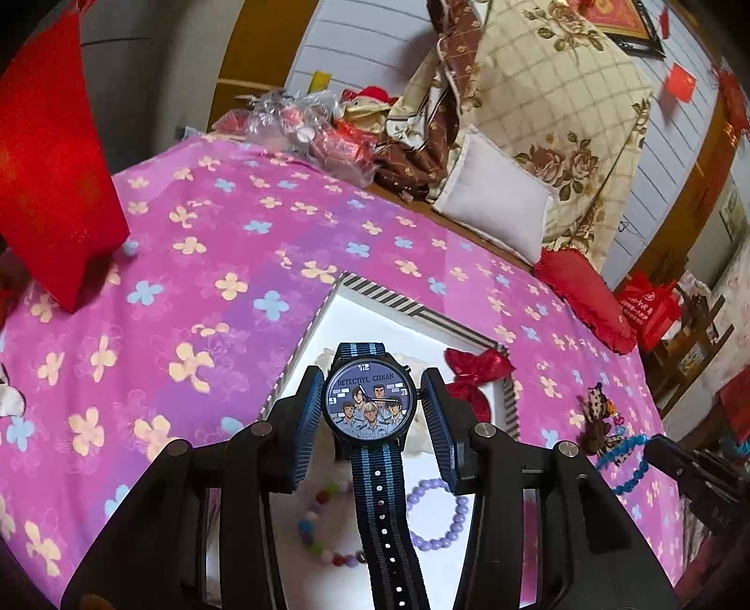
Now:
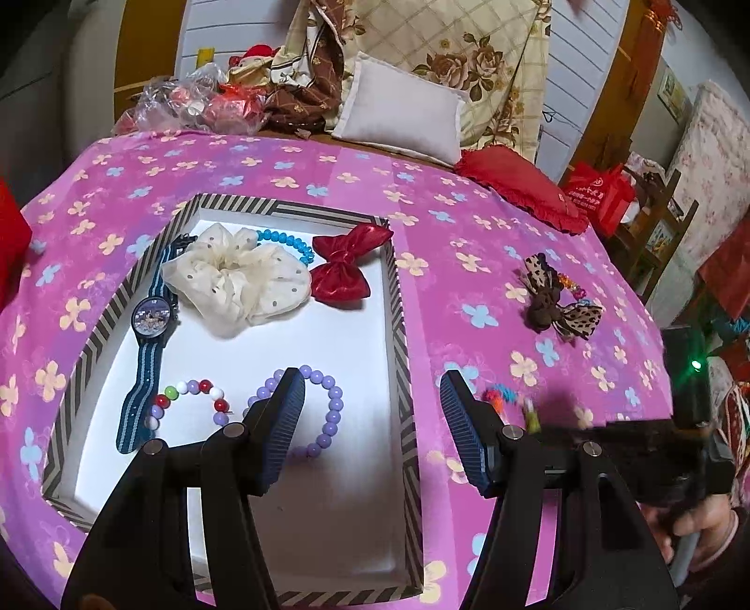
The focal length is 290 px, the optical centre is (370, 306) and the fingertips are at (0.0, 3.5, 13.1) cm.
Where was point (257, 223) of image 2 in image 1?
[396, 319]
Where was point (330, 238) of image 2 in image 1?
[460, 353]
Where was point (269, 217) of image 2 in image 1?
[409, 318]
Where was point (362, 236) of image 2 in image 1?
[489, 363]
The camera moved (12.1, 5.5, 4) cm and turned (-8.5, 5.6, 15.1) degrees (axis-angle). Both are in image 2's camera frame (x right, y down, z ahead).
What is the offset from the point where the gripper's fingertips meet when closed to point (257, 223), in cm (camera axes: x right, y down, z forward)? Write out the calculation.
Same point in image 1: (396, 319)
Lens distortion: too large to triangulate
Depth ≈ 29.8 cm
Right of the camera ≈ -12.7 cm
Down from the camera ≈ -9.4 cm
From the fingertips = (right, down, depth) - fingertips = (-12.7, -9.4, 29.8) - (0.0, 3.5, 13.1) = (-12.7, -12.9, 16.7) cm
Between the fingers? no
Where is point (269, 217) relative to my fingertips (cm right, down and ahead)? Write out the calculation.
Same point in image 1: (409, 318)
Lens distortion: too large to triangulate
Depth ≈ 29.7 cm
Right of the camera ≈ -11.3 cm
Down from the camera ≈ -9.9 cm
From the fingertips = (right, down, depth) - fingertips = (-11.3, -9.9, 29.7) - (0.0, 3.5, 13.1) = (-11.3, -13.4, 16.6) cm
Between the fingers? no
